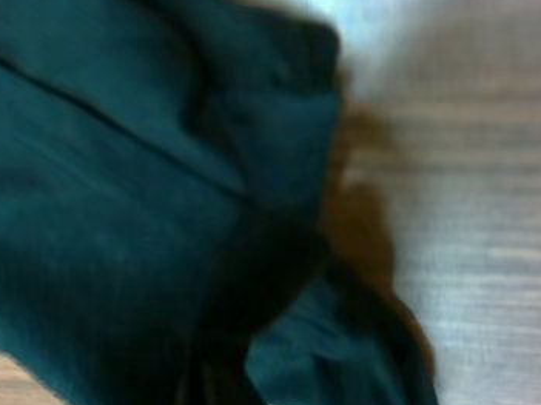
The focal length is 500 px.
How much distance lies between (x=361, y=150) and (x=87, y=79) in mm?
115

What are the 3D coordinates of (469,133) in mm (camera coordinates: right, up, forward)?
(72, 26, 195)

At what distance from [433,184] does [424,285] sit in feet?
0.158

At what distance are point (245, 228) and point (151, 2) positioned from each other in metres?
0.100

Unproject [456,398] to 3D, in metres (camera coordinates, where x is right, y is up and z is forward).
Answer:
(0.085, -0.091, 0.251)

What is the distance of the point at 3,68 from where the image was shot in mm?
204

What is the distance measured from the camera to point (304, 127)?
201 mm

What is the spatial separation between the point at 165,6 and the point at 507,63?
0.125m

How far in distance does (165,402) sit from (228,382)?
1.0cm

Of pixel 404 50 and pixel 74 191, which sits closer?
pixel 404 50

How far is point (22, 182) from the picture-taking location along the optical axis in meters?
0.222

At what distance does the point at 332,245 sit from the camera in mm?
227

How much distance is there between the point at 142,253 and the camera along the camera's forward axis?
8.75 inches

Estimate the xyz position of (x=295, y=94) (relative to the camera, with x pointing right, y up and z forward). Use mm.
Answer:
(9, 42, 195)

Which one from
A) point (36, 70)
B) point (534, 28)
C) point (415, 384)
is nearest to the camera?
point (534, 28)

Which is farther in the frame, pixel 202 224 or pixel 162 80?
pixel 202 224

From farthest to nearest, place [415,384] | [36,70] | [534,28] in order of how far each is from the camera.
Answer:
1. [415,384]
2. [36,70]
3. [534,28]

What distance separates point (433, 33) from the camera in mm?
182

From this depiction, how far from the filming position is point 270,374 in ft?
0.840

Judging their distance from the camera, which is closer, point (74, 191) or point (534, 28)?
point (534, 28)

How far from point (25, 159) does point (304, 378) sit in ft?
0.559

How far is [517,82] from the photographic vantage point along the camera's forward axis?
0.605 feet

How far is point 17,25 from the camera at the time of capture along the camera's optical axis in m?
0.194
